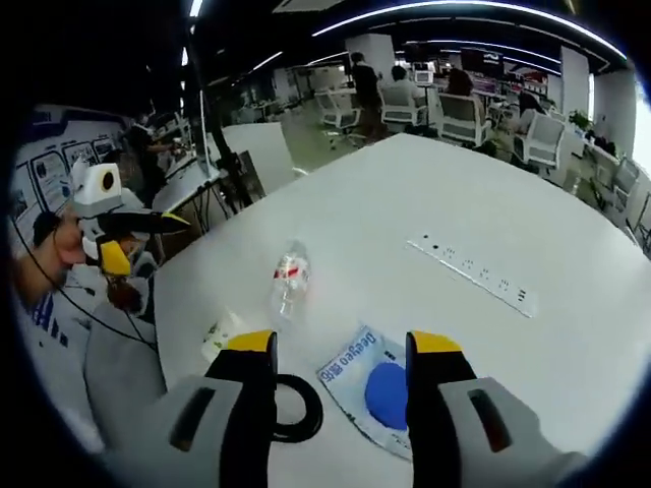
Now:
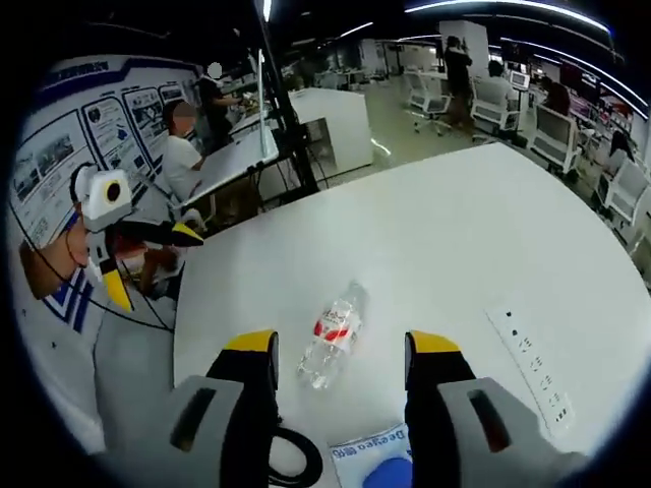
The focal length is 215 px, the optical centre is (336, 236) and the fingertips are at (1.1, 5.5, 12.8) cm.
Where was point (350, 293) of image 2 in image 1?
[294, 249]
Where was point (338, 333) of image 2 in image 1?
[291, 272]
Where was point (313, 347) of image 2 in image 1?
[274, 288]
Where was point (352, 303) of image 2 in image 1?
[297, 252]
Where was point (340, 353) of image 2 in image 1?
[297, 285]
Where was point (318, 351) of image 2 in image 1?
[279, 288]
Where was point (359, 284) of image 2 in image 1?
[300, 241]
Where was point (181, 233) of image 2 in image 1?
[170, 218]
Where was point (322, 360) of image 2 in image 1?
[283, 293]
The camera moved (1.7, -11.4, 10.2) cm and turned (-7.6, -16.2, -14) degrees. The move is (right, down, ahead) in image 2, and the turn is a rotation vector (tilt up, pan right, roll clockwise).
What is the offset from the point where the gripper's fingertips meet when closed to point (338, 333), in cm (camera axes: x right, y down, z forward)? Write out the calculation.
In image 1: (291, 272)
Lens distortion: too large to triangulate
Estimated depth ≈ 24.3 cm
Right of the camera ≈ 0.2 cm
Down from the camera ≈ 11.9 cm
Offset = (right, down, depth) - fingertips = (0.2, 11.9, 24.3) - (1.1, 5.5, 12.8) = (-0.9, 6.4, 11.5) cm
If I closed now, would that point be between the fingertips? no
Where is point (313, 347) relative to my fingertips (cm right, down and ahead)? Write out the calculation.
In image 1: (274, 288)
Lens distortion: too large to triangulate
Estimated depth ≈ 23.8 cm
Right of the camera ≈ -2.8 cm
Down from the camera ≈ 13.6 cm
Offset = (right, down, depth) - fingertips = (-2.8, 13.6, 23.8) - (1.1, 5.5, 12.8) = (-3.9, 8.1, 11.0) cm
If I closed now, would that point be between the fingertips? no
